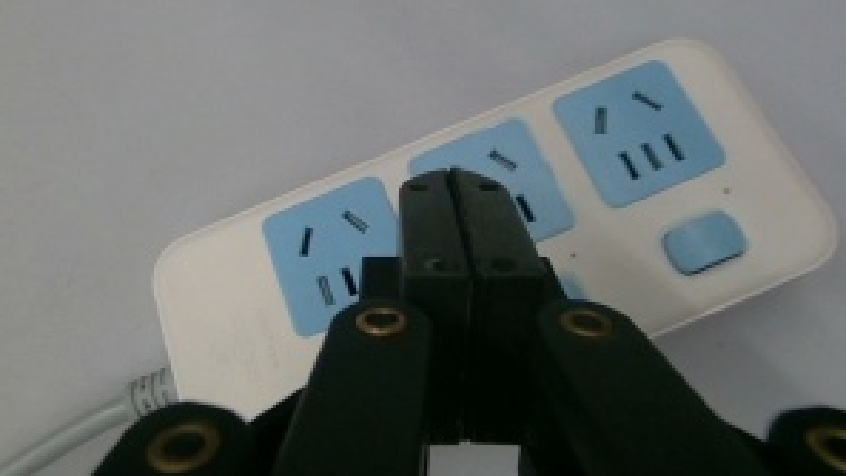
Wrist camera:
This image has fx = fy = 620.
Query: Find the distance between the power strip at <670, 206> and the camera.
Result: About 15.3 centimeters
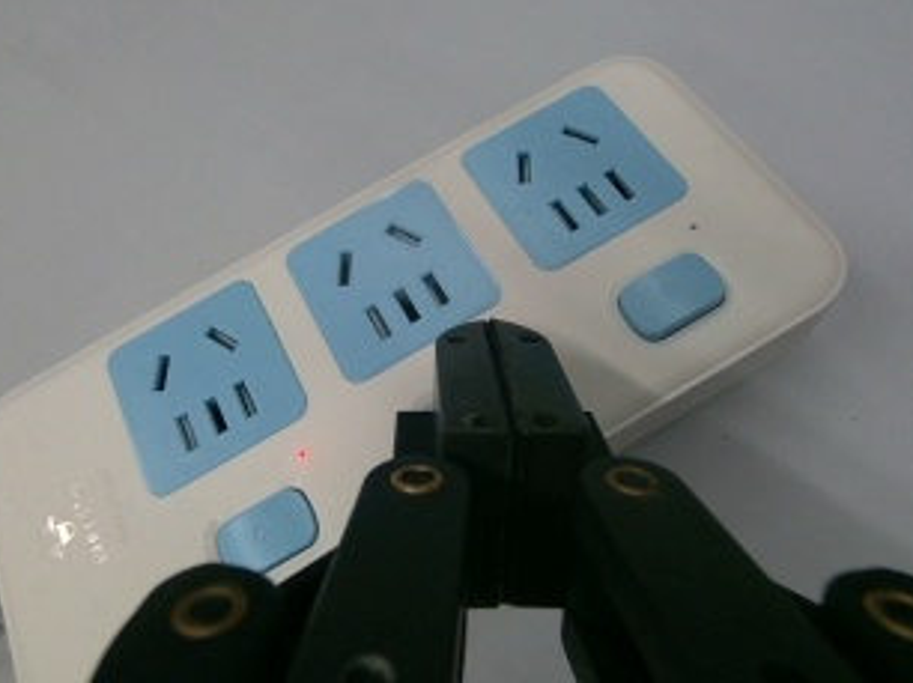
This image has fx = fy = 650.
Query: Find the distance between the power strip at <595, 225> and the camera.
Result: About 12.4 centimeters
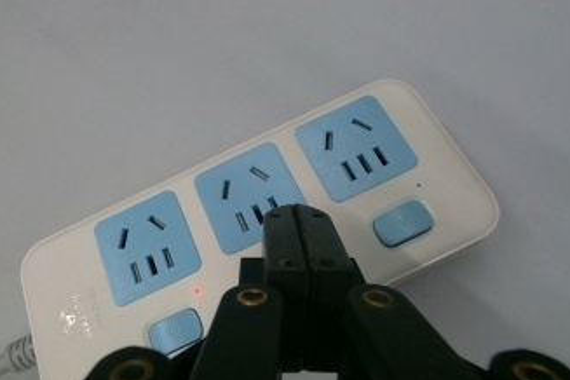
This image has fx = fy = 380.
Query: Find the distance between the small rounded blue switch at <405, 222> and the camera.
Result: About 12.5 centimeters
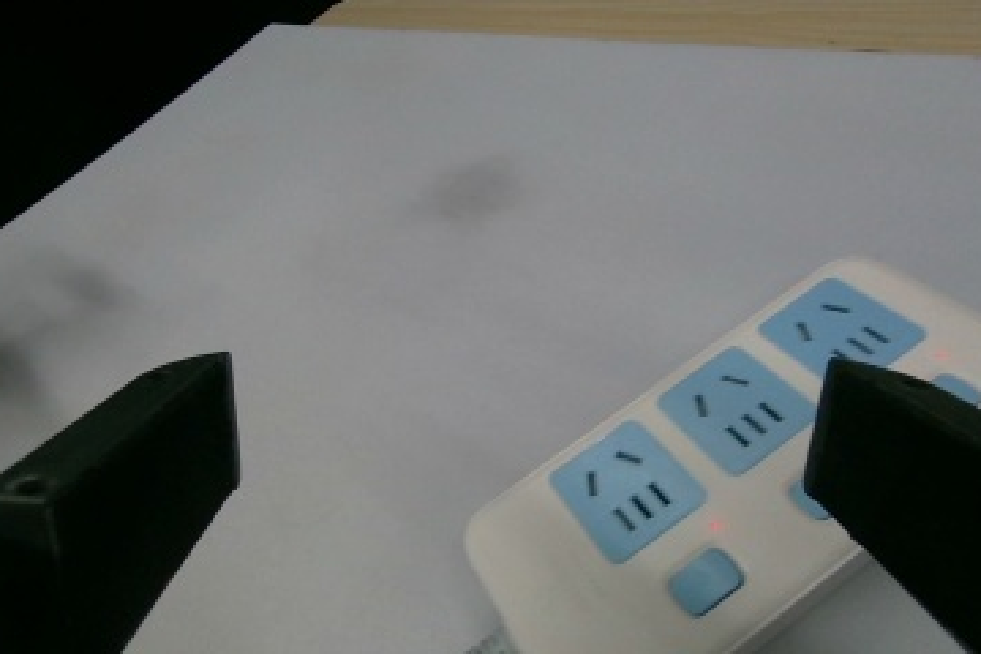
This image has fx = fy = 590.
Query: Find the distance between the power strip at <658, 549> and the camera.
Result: About 16.1 centimeters
